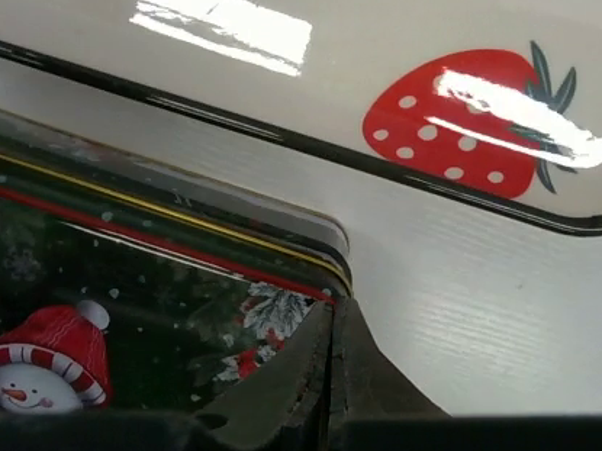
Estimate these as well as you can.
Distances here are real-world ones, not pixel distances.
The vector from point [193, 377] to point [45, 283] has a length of 2.1 inches.
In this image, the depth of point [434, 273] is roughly 9.5 inches.
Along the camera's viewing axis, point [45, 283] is 7.0 inches out.
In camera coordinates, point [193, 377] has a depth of 7.2 inches.
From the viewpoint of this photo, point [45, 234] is 6.9 inches away.
